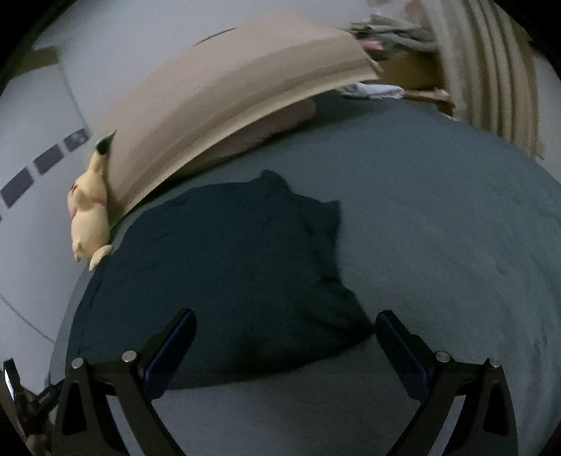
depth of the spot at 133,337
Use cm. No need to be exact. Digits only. 19
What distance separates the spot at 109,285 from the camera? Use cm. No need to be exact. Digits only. 28
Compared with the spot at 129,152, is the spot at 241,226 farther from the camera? nope
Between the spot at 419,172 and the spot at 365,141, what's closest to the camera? spot at 419,172
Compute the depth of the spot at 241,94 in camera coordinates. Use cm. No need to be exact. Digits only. 41
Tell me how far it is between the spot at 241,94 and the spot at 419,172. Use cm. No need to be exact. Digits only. 41
